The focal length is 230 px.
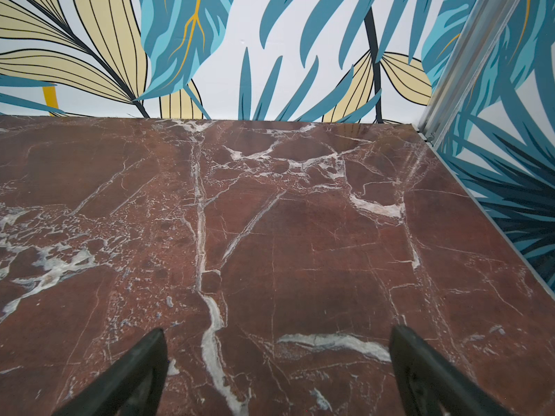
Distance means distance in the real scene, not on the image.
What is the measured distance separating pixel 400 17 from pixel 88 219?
484 millimetres

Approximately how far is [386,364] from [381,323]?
2.8 cm

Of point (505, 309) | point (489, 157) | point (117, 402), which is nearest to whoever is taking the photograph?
point (117, 402)

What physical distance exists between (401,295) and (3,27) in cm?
60.8

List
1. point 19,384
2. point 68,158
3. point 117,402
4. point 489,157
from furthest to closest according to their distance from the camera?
point 489,157 → point 68,158 → point 19,384 → point 117,402

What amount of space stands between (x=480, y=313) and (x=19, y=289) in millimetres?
396

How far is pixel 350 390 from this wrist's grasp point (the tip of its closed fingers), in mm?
110

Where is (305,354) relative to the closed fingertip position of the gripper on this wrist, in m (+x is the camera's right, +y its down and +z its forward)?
(0.020, 0.054, 0.082)

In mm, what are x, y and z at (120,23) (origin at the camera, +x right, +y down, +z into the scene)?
(-230, -251, 337)

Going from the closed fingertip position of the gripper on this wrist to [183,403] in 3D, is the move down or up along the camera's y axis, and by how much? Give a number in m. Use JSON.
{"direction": "down", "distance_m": 0.071}

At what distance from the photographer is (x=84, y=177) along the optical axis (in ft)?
0.96

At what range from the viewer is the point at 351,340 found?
0.608ft

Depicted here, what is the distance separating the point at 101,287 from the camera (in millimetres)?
204

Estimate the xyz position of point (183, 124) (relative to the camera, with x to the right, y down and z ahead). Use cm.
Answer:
(-15.5, -12.8, 38.3)

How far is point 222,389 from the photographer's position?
0.531 feet

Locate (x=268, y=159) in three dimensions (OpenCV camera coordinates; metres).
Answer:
(-0.013, -0.064, 0.333)

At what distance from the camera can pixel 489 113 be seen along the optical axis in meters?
0.35

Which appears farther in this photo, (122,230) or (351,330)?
(122,230)

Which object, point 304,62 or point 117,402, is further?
point 304,62

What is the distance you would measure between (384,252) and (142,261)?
9.37 inches

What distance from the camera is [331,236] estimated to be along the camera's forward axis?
0.822 feet

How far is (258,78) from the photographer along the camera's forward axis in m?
0.39

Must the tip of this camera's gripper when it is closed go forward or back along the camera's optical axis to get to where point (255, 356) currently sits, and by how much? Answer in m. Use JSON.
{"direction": "forward", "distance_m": 0.080}

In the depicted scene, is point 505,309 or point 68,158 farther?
point 68,158

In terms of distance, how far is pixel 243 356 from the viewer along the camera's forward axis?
6.90 inches

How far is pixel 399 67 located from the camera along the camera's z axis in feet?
1.28

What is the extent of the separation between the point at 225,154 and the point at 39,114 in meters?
0.37
